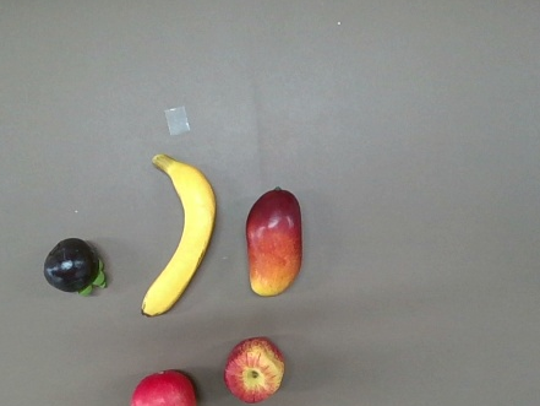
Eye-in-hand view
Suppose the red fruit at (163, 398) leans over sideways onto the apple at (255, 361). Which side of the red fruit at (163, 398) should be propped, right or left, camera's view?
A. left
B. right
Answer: B.
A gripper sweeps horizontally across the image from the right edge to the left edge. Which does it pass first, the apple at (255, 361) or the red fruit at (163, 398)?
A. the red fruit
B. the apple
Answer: B.
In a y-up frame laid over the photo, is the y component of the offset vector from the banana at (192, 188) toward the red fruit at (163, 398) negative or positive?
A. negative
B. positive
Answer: A.
